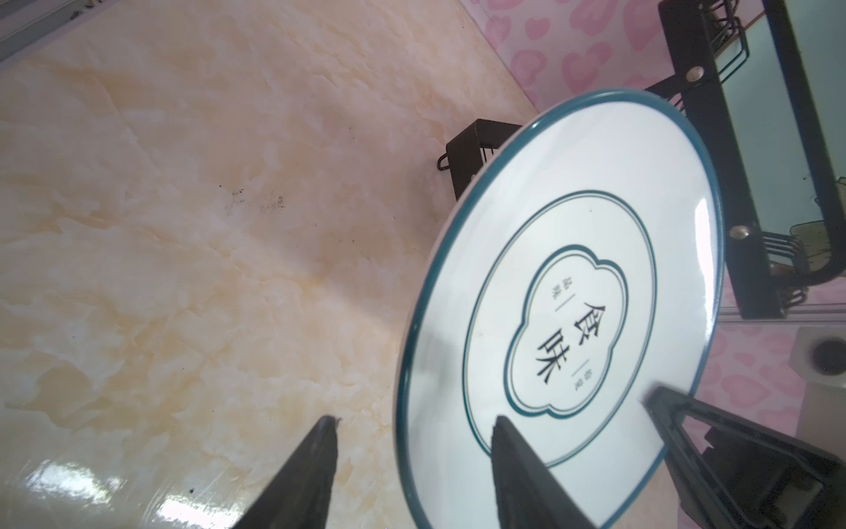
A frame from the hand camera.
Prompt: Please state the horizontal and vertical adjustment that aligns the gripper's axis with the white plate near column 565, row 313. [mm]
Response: right: 74; up: 6

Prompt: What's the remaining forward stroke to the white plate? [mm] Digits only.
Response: 53

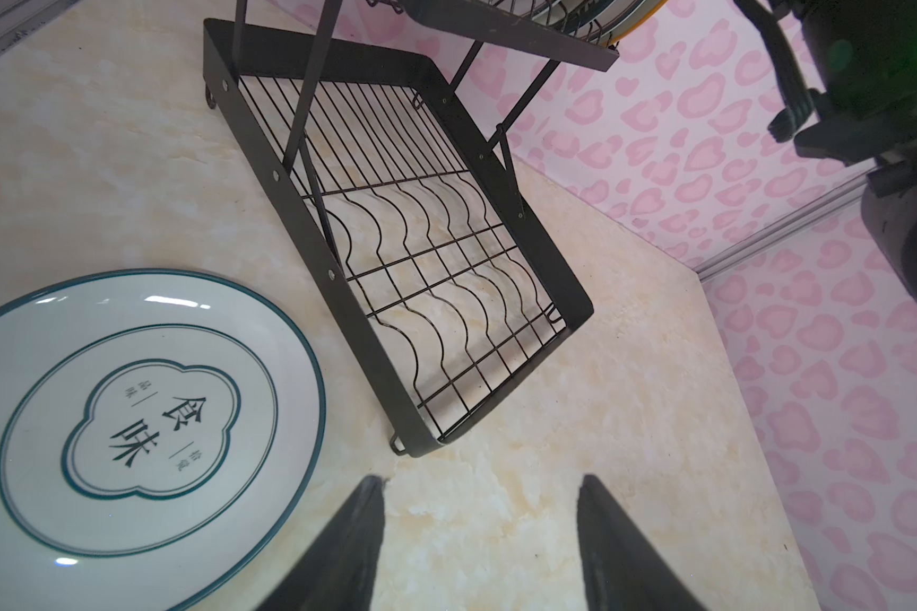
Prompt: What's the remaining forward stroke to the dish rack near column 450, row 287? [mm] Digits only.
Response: 318

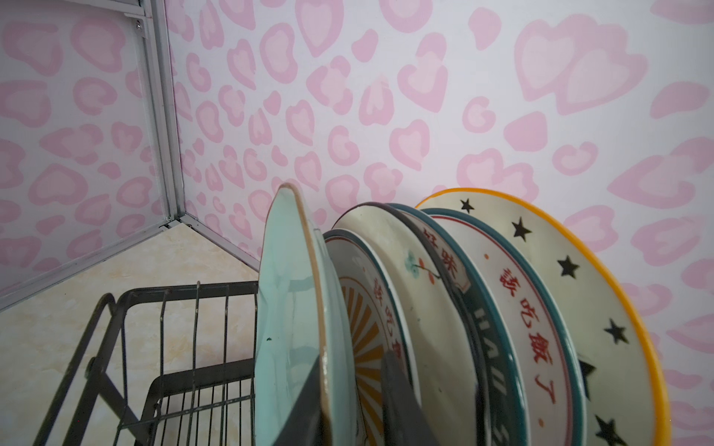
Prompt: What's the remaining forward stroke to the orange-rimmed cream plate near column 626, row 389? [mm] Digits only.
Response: 5

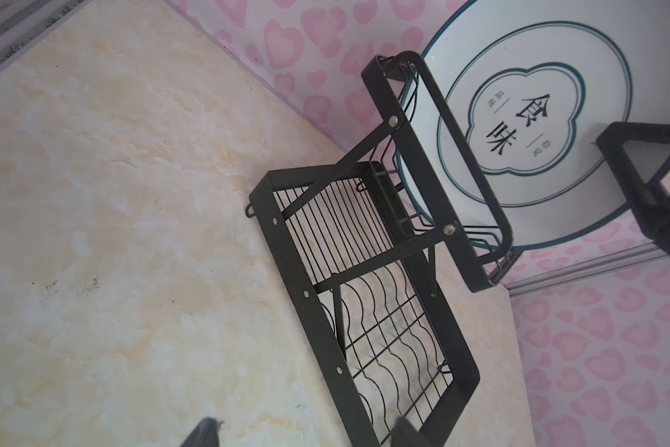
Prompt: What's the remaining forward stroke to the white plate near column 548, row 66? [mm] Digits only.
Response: 212

